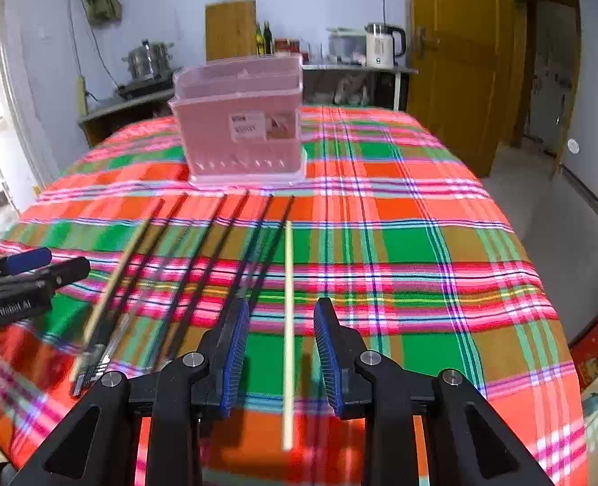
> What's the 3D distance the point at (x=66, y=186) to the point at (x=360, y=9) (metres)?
It's about 1.815 m.
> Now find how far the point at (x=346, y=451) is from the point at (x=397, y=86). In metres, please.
Roughly 1.529 m in a straight line.
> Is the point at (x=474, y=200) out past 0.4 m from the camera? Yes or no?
no
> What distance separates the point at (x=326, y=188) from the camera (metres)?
Roughly 0.301 m from the viewpoint.
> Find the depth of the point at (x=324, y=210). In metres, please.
Maybe 0.274 m.
